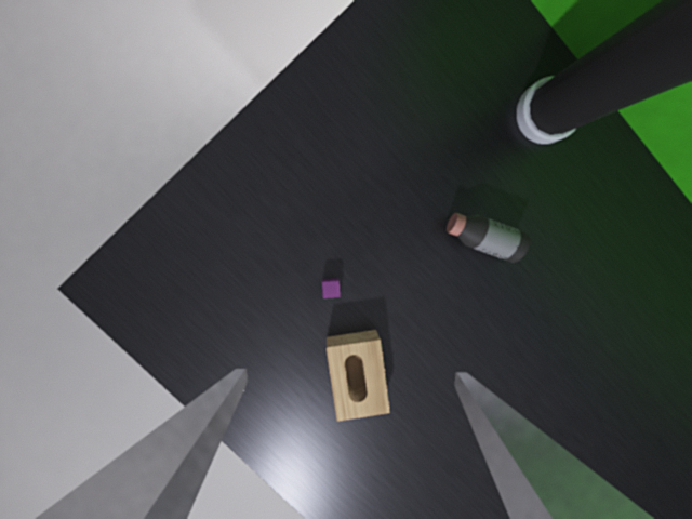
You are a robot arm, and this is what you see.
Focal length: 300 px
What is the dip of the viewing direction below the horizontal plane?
roughly 85°
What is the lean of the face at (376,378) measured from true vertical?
roughly 90°
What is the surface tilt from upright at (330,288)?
roughly 90°
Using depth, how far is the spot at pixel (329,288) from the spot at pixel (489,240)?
roughly 9 inches
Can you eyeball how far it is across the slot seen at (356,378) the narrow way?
roughly 1 inch
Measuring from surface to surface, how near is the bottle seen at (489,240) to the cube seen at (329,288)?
roughly 7 inches
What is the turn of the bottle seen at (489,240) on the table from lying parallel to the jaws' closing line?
roughly 19°
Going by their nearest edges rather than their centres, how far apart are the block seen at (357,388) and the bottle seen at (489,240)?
roughly 7 inches
